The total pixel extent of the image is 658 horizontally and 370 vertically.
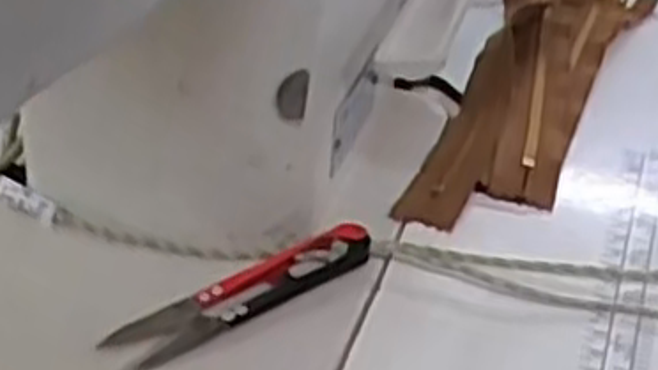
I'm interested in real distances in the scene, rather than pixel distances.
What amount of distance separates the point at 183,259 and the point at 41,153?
6.5cm

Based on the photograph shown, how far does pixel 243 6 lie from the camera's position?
358mm

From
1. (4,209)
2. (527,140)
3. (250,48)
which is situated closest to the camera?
(250,48)

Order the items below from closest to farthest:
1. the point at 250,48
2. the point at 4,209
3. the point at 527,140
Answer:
1. the point at 250,48
2. the point at 4,209
3. the point at 527,140

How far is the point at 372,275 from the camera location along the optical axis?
411mm

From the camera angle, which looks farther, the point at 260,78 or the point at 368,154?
the point at 368,154

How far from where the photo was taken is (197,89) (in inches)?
14.80

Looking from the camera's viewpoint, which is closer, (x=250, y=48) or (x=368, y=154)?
(x=250, y=48)

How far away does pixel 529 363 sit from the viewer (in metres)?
0.38

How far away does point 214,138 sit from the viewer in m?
0.39

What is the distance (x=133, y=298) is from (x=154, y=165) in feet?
0.17

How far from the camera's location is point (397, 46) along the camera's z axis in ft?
1.33

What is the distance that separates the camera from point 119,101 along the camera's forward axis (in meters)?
0.38

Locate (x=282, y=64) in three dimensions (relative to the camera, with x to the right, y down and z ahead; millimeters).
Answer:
(-15, -40, 377)

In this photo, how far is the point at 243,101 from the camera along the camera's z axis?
383 millimetres

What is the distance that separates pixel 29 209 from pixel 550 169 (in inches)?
8.24

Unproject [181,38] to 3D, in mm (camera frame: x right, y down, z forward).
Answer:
(-47, -47, 363)

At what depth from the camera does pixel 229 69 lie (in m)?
0.38

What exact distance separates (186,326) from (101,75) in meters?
0.09

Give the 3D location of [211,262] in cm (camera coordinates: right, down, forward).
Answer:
(-4.3, 2.8, 41.5)

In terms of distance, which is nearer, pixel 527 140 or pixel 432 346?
pixel 432 346

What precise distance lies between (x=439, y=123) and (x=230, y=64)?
0.505 feet

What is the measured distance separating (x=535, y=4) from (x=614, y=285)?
175 millimetres
